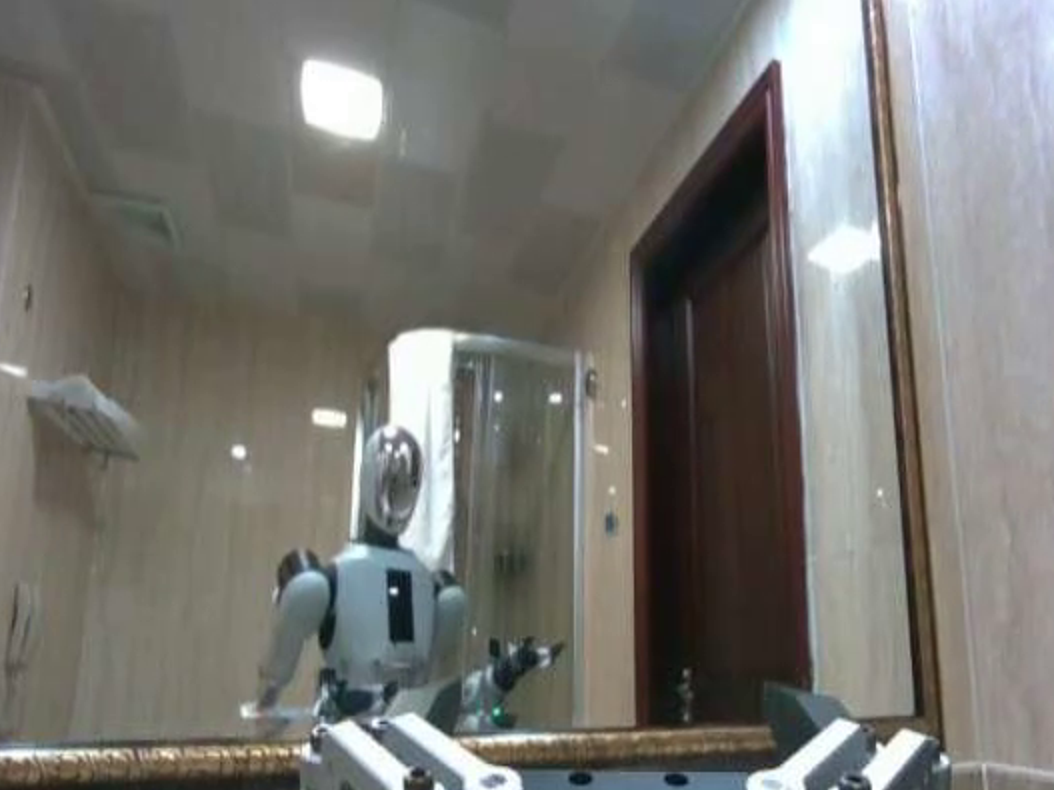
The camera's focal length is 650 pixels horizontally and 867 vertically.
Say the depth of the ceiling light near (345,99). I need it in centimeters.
approximately 86.0 centimeters
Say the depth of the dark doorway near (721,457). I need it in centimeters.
approximately 166.3 centimeters
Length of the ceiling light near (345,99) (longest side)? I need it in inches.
approximately 4.4 inches
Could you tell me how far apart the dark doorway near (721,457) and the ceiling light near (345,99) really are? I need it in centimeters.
approximately 109.7 centimeters
